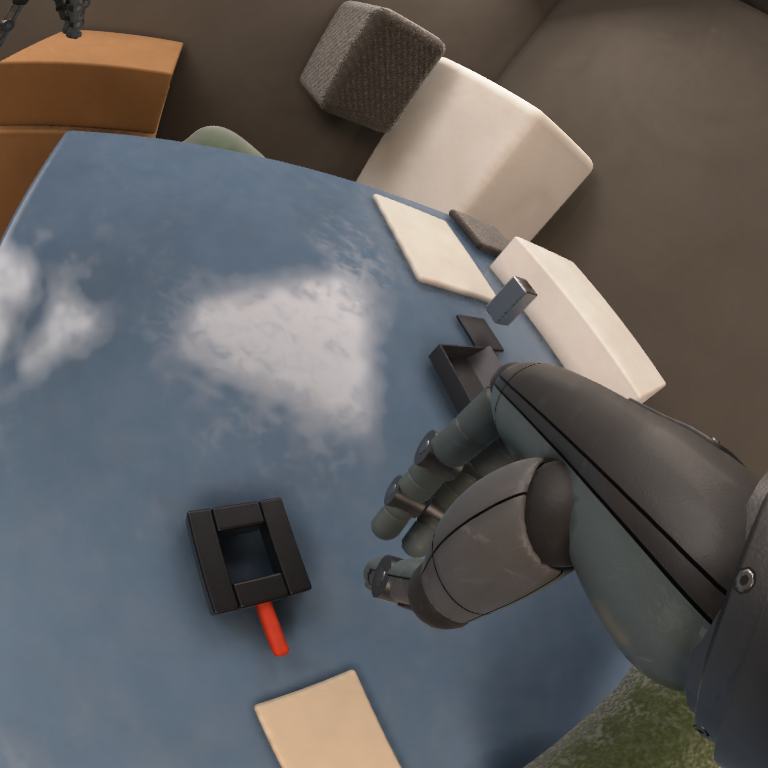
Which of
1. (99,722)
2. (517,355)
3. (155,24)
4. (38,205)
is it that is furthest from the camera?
(155,24)

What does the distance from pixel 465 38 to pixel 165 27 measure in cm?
157.2

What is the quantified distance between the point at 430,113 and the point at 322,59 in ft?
1.89

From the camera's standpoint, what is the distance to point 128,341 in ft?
1.23

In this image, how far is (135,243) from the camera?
0.46 metres

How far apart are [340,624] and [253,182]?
79.8 cm

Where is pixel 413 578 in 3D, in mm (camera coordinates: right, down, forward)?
(10, 65, 119)

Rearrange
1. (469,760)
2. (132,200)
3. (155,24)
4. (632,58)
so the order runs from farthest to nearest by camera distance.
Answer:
(632,58) → (155,24) → (132,200) → (469,760)

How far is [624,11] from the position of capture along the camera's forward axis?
1.11 metres

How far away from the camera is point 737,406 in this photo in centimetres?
107.4

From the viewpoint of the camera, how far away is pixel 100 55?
690 millimetres

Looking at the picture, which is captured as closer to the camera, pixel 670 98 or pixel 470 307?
pixel 470 307

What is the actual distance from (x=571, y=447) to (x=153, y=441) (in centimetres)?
36.7

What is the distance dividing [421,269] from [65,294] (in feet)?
2.13

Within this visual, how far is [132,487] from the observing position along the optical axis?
0.29 metres

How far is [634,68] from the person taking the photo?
119.4 centimetres

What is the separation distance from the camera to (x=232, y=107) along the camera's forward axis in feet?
5.06

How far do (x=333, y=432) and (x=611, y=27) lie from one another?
8.048 feet

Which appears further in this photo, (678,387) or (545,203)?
(545,203)

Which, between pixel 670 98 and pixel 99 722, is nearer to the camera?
pixel 99 722

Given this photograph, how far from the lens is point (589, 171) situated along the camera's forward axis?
143.6cm

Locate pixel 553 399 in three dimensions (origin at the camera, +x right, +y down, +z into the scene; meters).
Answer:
(0.046, 0.004, 0.099)

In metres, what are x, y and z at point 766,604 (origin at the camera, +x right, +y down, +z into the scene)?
(0.048, 0.028, 0.026)
